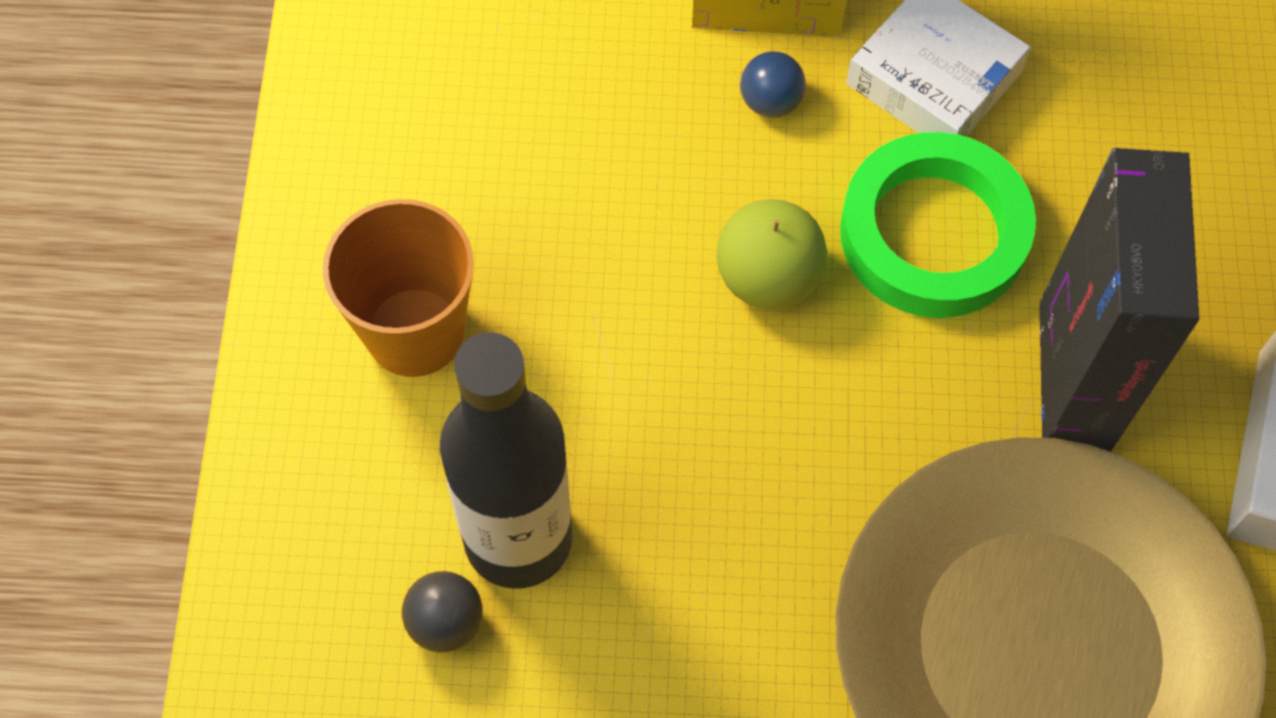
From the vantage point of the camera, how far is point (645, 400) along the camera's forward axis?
3.370 feet

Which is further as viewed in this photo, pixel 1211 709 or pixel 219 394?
pixel 219 394

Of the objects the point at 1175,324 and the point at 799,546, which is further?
the point at 799,546

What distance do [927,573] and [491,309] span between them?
0.29m

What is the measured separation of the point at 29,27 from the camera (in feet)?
6.47

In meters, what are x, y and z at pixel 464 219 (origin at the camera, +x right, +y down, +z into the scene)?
(-0.103, -0.082, 1.074)

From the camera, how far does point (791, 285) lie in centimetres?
101.0

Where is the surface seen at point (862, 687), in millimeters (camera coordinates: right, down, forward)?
(116, 170, 939)

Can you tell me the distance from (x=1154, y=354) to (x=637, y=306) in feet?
0.99

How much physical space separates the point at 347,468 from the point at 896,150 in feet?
1.21

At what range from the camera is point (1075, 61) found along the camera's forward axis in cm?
112.3

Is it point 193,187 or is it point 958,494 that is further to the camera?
point 193,187

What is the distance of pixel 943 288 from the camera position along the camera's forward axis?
103.1 centimetres

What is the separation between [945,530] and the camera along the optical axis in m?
0.99

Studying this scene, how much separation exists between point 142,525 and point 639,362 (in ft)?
2.83

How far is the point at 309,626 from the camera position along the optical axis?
3.189ft

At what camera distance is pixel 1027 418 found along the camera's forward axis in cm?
102.4
